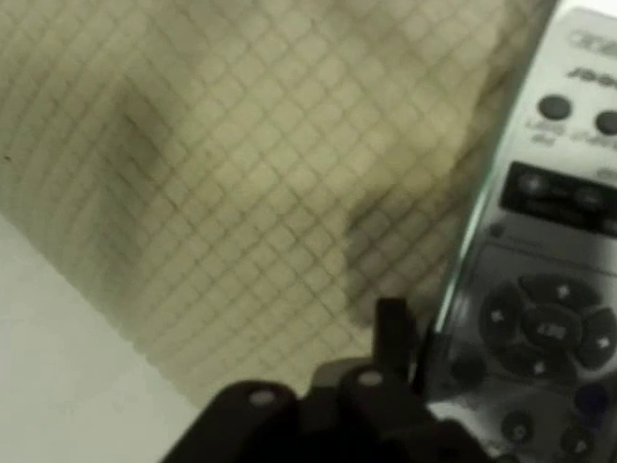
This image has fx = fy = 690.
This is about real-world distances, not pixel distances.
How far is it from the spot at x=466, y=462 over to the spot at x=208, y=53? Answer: 11.4 cm
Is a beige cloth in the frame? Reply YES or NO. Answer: YES
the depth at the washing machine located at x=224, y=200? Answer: no washing machine visible
